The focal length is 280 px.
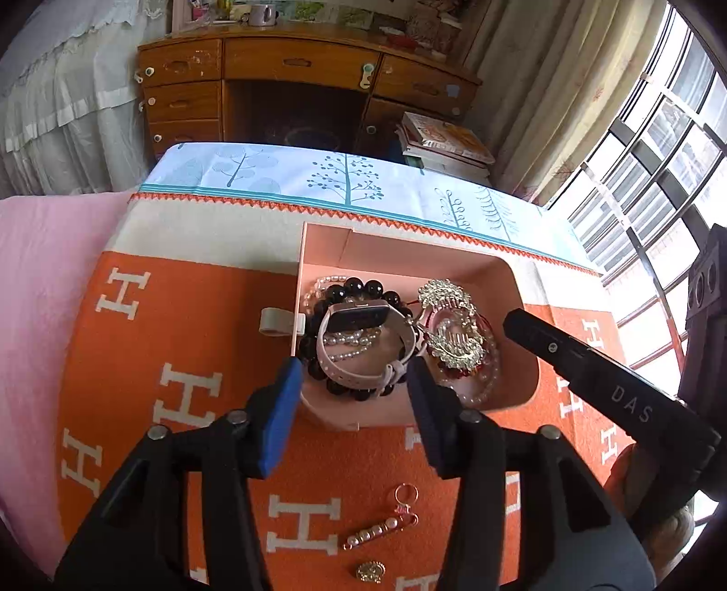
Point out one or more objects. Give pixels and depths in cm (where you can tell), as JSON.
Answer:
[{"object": "gold brooch", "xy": [371, 572]}, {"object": "black bead bracelet", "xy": [363, 288]}, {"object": "tree-print cloth", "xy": [317, 177], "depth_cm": 28.8}, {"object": "pink tray", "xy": [501, 293], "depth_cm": 22.5}, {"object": "blanket", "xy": [180, 319], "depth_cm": 17.5}, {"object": "rhinestone hair comb", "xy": [447, 296], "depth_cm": 20.9}]

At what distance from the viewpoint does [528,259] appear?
1.005ft

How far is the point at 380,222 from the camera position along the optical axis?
10.60 inches

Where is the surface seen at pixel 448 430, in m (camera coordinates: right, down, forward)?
(0.024, 0.038, 0.070)

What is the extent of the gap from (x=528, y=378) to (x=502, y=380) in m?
0.027

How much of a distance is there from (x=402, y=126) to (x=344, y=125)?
46.3 centimetres

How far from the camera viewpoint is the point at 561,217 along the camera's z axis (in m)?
0.411

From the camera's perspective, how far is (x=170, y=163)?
249 millimetres

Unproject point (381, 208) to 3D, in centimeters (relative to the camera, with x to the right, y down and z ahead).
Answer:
(1.9, -9.1, 28.4)

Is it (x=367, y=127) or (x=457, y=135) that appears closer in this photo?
(x=457, y=135)

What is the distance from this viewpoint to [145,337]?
0.160 meters

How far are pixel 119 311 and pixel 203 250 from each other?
9.1 centimetres

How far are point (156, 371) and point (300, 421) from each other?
108 millimetres

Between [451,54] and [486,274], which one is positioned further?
[451,54]

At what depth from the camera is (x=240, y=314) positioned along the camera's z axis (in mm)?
191

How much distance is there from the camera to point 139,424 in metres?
0.130

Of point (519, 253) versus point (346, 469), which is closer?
point (346, 469)

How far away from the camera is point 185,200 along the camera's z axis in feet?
0.741
